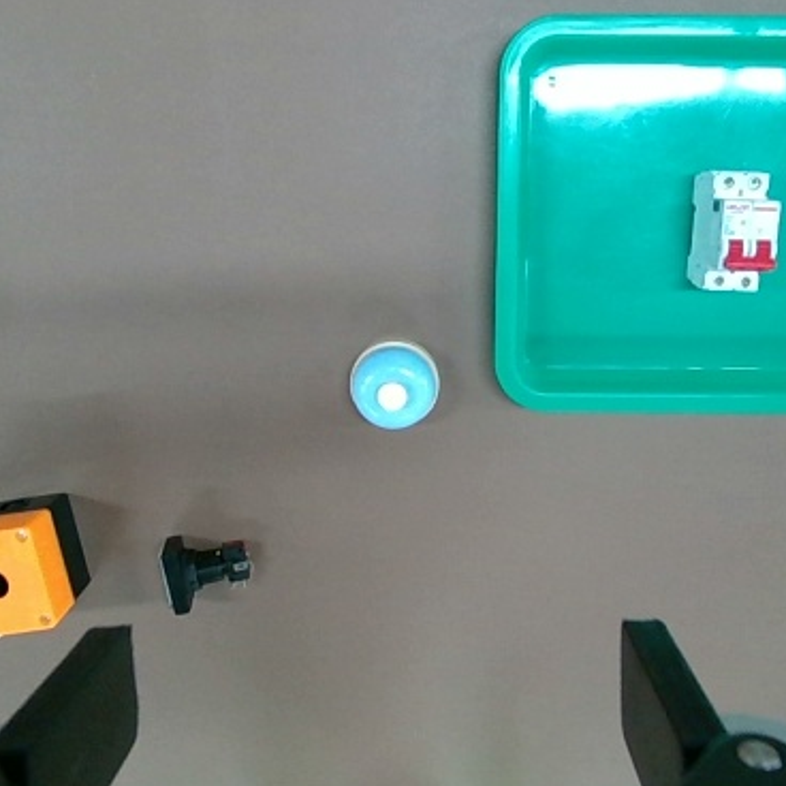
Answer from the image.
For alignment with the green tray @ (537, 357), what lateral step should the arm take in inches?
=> 3.6 inches to the right.
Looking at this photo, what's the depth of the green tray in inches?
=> 23.5 inches.
